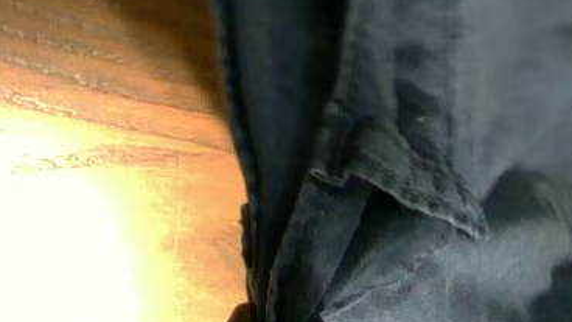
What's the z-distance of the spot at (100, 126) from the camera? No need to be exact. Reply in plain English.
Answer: Looking through the camera, the spot at (100, 126) is about 15 cm away.
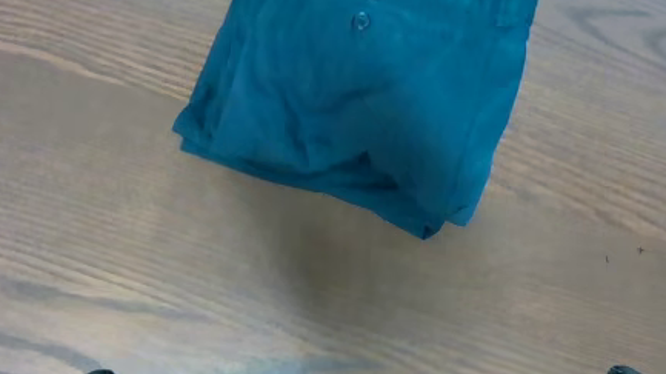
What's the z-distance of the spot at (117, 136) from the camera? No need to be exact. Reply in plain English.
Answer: Looking through the camera, the spot at (117, 136) is about 46 cm away.
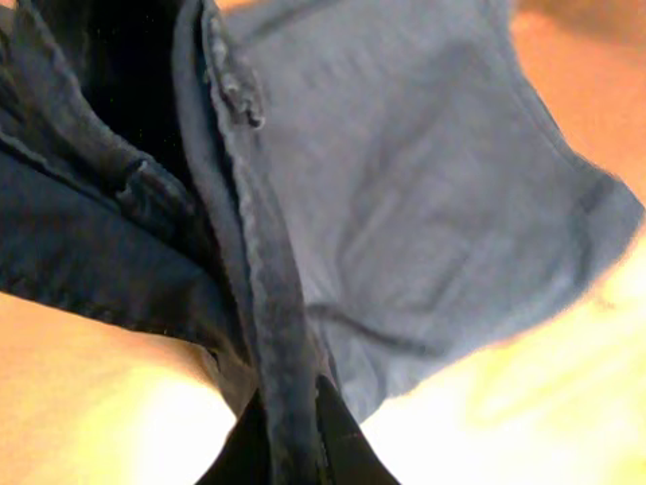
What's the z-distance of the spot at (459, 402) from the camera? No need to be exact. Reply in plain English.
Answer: Looking through the camera, the spot at (459, 402) is about 31 cm away.
